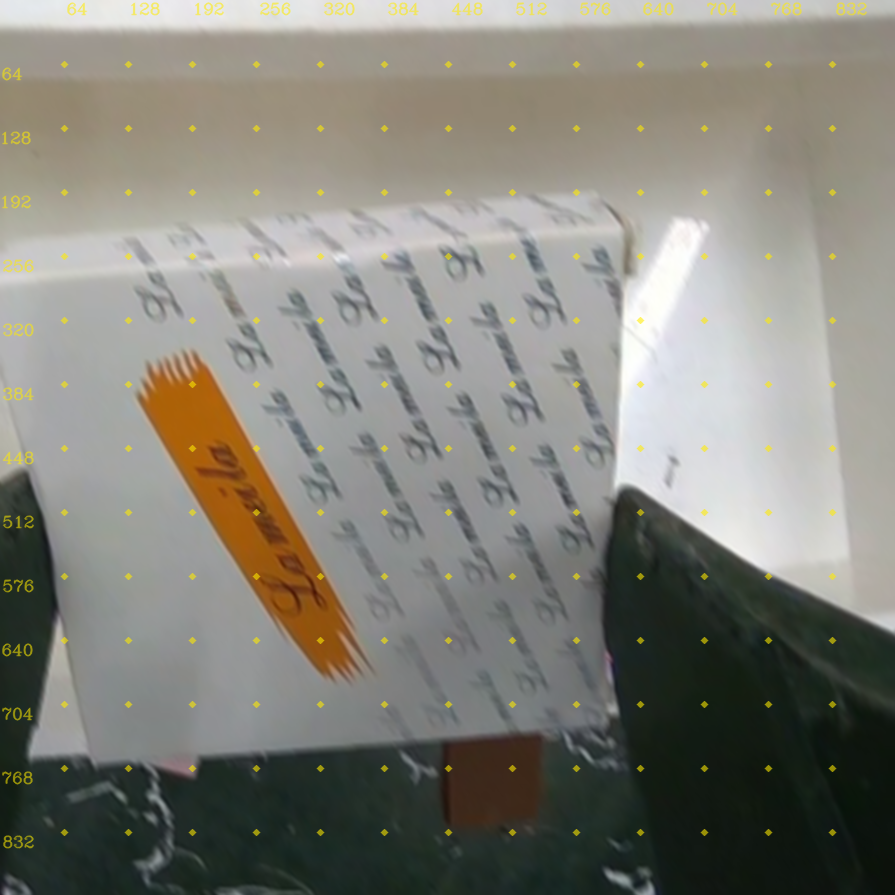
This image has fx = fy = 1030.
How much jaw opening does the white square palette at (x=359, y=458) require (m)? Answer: 0.073
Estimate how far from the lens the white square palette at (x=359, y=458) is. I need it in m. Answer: 0.129
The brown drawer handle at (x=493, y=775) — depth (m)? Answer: 0.214
